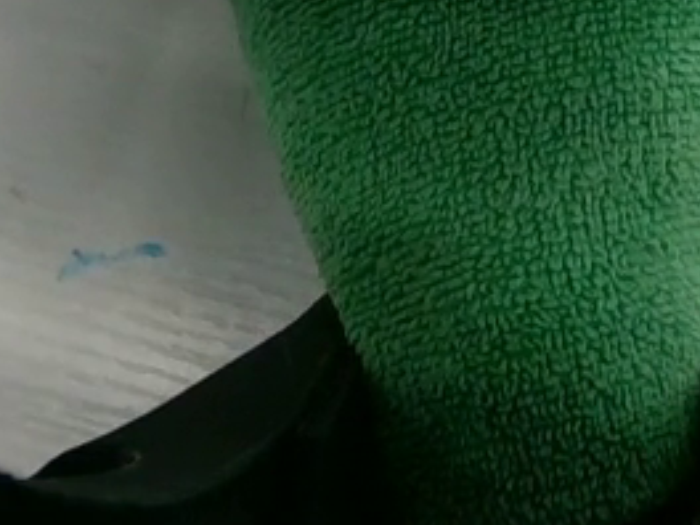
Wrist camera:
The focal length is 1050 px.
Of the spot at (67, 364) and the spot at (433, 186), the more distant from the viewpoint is the spot at (67, 364).
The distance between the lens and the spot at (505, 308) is 10 centimeters.
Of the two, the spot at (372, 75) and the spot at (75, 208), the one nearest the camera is the spot at (372, 75).
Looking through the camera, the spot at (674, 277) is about 10 centimeters away.
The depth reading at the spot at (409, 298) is 10 centimeters.
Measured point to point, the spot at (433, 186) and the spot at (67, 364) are 9 centimeters apart.
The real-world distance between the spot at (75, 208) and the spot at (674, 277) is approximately 10 centimeters.
